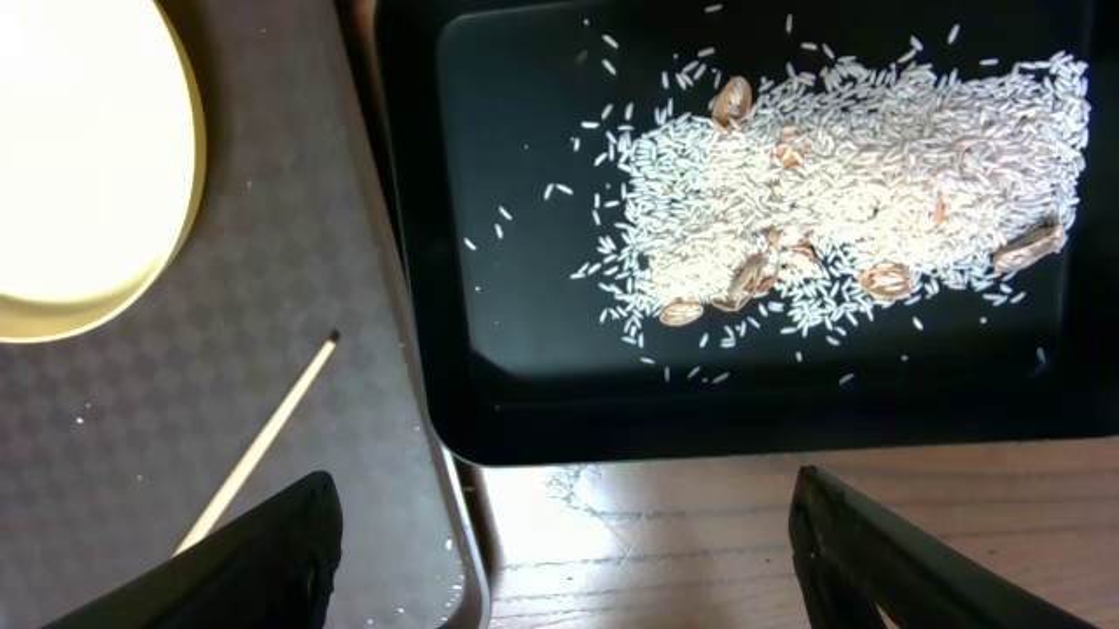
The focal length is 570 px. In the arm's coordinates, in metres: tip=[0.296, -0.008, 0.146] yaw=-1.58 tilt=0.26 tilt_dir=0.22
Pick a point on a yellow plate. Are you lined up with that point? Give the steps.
Yellow plate: pixel (102, 131)
Going straight down, the gripper lands at: (577, 331)
Error right in the picture ≈ -0.207 m
Error up in the picture ≈ 0.085 m
Picture right, in the arm's axes = (cos(yaw), sin(yaw)) = (cos(-1.58), sin(-1.58)) = (-0.009, -1.000)
Picture up, in the arm's axes = (-sin(yaw), cos(yaw)) = (1.000, -0.009)
Move = error right × picture right + error up × picture up = -0.207 × (-0.009, -1.000) + 0.085 × (1.000, -0.009) = (0.087, 0.206) m
Goal = tip + move = (0.296, -0.008) + (0.087, 0.206) = (0.383, 0.198) m
Distance to move = √(0.087² + 0.206²) = 0.224 m
Lined up (within 0.02 m)? 0.224 ≥ 0.02, so no
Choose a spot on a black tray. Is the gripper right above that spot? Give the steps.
Black tray: pixel (546, 395)
Going straight down, the gripper lands at: (577, 331)
Error right in the picture ≈ -0.014 m
Error up in the picture ≈ -0.030 m
Picture right, in the arm's axes = (cos(yaw), sin(yaw)) = (cos(-1.58), sin(-1.58)) = (-0.009, -1.000)
Picture up, in the arm's axes = (-sin(yaw), cos(yaw)) = (1.000, -0.009)
Move = error right × picture right + error up × picture up = -0.014 × (-0.009, -1.000) + (-0.030) × (1.000, -0.009) = (-0.030, 0.014) m
Goal = tip + move = (0.296, -0.008) + (-0.030, 0.014) = (0.266, 0.006) m
Distance to move = √((-0.030)² + 0.014²) = 0.033 m
Lined up (within 0.02 m)? 0.033 ≥ 0.02, so no
